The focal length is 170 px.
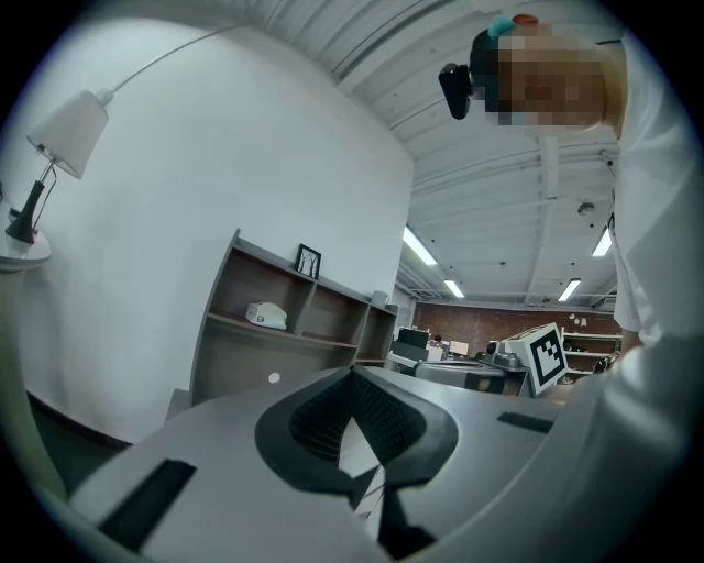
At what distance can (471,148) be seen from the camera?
1.16 metres

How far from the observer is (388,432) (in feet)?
0.22

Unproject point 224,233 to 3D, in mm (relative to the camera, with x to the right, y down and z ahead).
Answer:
(-475, -185, 517)

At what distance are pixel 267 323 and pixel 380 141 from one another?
5.065 ft

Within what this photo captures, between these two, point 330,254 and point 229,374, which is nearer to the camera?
point 229,374

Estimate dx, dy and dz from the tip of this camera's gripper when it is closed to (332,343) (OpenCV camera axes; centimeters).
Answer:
(-8.9, 19.7, 54.9)

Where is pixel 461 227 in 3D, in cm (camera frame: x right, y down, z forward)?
(165.5, -85.5, 218.9)

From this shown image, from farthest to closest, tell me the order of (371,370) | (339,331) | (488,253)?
(488,253) → (339,331) → (371,370)

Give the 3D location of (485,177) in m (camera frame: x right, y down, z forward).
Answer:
(1.465, -1.166, 1.350)

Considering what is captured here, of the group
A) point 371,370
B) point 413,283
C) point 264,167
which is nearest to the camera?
point 371,370

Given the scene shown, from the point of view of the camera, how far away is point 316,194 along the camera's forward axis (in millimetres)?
765

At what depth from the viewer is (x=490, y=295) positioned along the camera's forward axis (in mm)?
3675

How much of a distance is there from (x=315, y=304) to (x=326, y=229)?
0.37 metres

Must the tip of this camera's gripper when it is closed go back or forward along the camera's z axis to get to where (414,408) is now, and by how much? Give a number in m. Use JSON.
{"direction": "back", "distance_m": 0.054}

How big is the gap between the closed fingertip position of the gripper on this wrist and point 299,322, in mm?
535

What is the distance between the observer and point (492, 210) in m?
1.68

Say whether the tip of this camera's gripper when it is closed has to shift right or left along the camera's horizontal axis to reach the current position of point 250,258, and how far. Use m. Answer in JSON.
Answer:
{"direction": "left", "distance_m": 0.367}

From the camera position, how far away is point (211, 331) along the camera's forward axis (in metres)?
0.48

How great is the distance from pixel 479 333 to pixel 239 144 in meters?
5.46

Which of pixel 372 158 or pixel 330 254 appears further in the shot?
pixel 372 158

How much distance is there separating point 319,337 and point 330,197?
70.3cm

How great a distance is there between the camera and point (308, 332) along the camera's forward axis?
0.72m

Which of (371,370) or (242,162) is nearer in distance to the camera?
(371,370)

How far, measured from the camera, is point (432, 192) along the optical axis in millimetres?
1871

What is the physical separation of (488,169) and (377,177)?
1.34m

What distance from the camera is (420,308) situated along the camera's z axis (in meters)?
5.01

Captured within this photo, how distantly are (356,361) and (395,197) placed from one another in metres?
1.20
